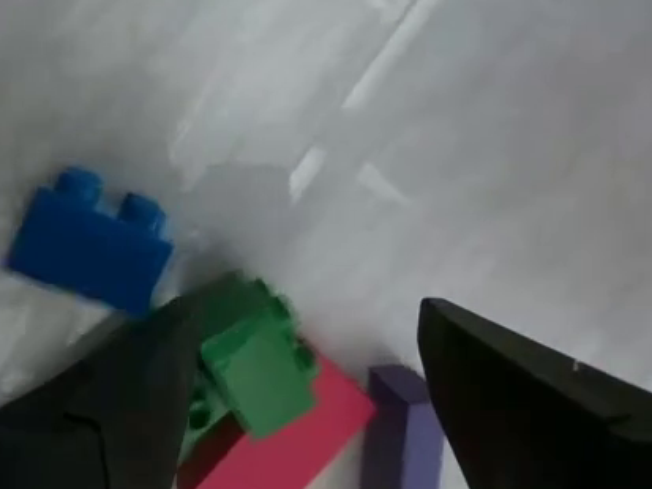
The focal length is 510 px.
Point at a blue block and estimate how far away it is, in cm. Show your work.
Location: (92, 253)
Endpoints: (25, 212), (164, 265)
Apparent span = sqrt((164 - 25)^2 + (265 - 212)^2) = 149 px
Real span: about 3.0 cm
Depth = focal length * real span / apparent span = 510 * 3.0 / 149 = 10.3 cm
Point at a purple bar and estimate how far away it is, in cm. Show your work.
Location: (401, 462)
Endpoints: (365, 442), (440, 449)
Apparent span = sqrt((440 - 365)^2 + (449 - 442)^2) = 75 px
Real span: about 2.5 cm
Depth = focal length * real span / apparent span = 510 * 2.5 / 75 = 17.0 cm
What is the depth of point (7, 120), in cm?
12.6
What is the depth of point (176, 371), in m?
0.089
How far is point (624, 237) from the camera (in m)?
0.189
